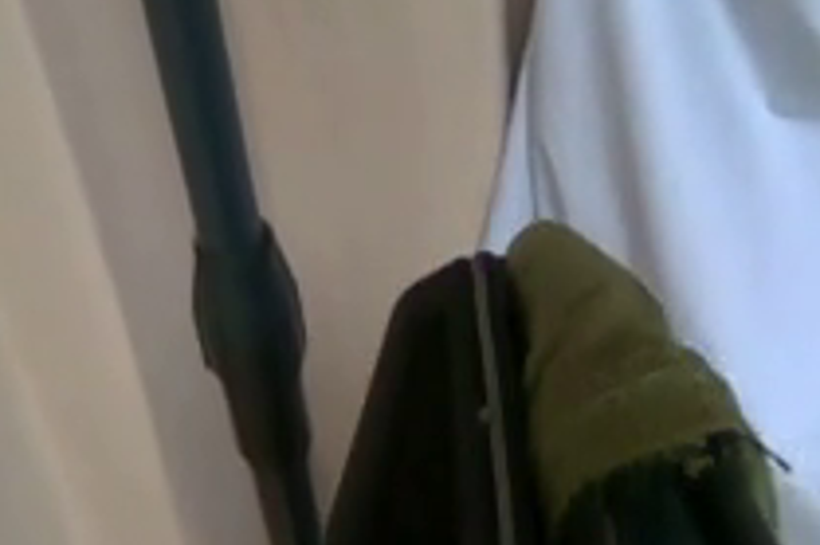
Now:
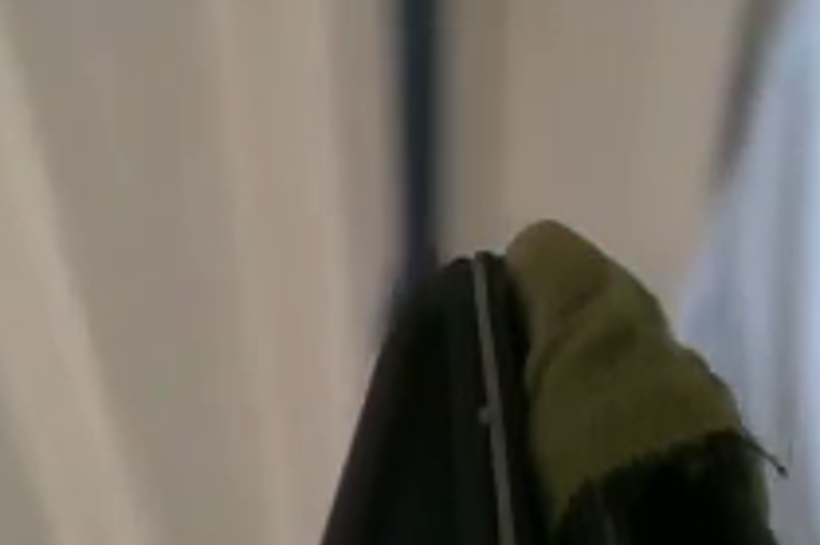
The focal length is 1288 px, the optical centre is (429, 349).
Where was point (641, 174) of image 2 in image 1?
[419, 100]
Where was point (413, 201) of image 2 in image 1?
[201, 157]
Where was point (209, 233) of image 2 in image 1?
out of view
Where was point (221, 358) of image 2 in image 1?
out of view
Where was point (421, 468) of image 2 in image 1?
on the gripper
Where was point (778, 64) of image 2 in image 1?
out of view
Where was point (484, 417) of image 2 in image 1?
on the gripper
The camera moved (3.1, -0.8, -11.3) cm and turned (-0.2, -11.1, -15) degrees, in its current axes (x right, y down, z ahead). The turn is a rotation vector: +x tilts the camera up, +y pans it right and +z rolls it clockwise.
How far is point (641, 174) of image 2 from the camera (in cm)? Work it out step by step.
Same point in image 1: (419, 100)
Lens distortion: small
Without the rotation = (419, 100) rotated by (0.2, 11.1, 15) degrees = (736, 129)
Shift in x = 736 - 641 = 95 px
Pixels from centre = 736 - 429 = 307 px
Depth = (focal length × move right - pixels from centre × move ahead) / shift = (1288 × 3.1 - 307 × (-11.3)) / 95 = (3992.8 - (-3469.1)) / 95 = 7461.9 / 95 = 78.5 cm
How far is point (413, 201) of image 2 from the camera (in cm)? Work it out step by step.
Same point in image 1: (201, 157)
Lens distortion: small
Without the rotation = (201, 157) rotated by (0.2, 11.1, 15) degrees = (507, 135)
Shift in x = 507 - 413 = 94 px
Pixels from centre = 507 - 429 = 78 px
Depth = (focal length × move right - pixels from centre × move ahead) / shift = (1288 × 3.1 - 78 × (-11.3)) / 94 = (3992.8 - (-881.4)) / 94 = 4874.2 / 94 = 51.9 cm
